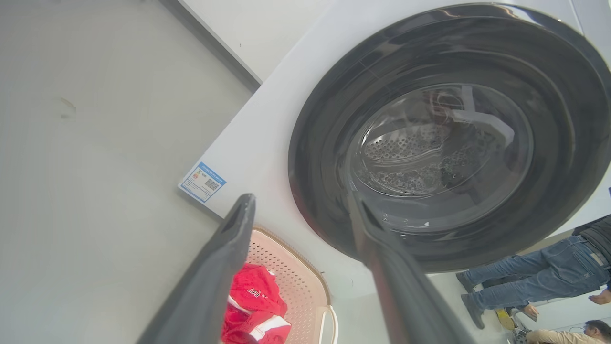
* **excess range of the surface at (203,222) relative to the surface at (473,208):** 6.0 in.
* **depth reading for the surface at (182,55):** 33.2 in.
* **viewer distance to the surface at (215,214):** 24.0 in.
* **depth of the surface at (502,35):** 10.0 in.
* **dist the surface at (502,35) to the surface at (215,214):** 25.0 in.
